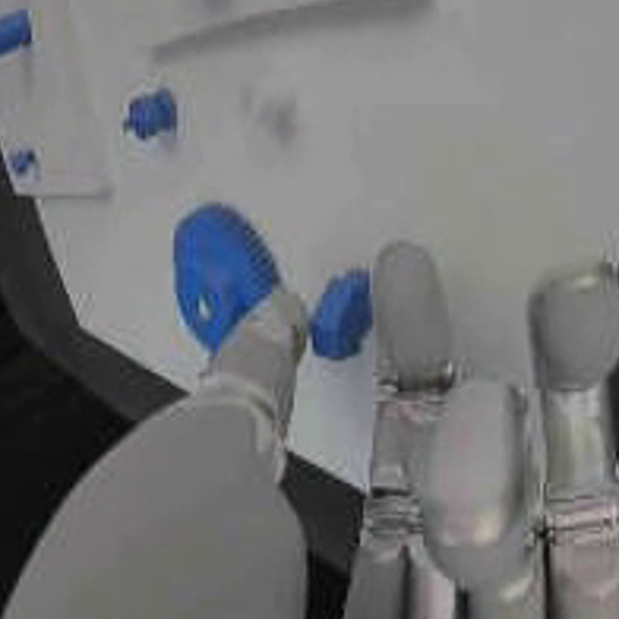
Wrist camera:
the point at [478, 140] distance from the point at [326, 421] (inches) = 5.0
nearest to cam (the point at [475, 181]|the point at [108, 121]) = point at [475, 181]
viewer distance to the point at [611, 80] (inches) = 3.4
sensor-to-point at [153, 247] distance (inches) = 9.2
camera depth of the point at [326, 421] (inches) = 7.9
